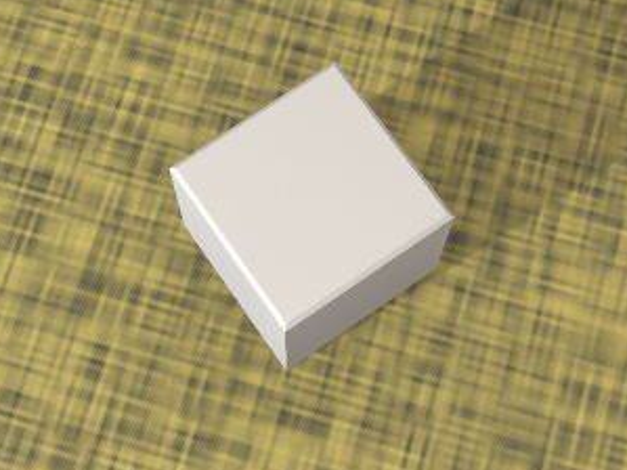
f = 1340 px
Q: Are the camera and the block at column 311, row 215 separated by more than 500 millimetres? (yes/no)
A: No.
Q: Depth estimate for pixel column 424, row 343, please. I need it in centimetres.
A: 25.5 centimetres.
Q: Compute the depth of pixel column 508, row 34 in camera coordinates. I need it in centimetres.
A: 27.4 centimetres.
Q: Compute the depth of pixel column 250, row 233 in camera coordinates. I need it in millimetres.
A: 224 millimetres.
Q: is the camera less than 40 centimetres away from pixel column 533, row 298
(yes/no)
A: Yes.
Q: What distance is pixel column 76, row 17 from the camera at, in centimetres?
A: 27.4 centimetres.
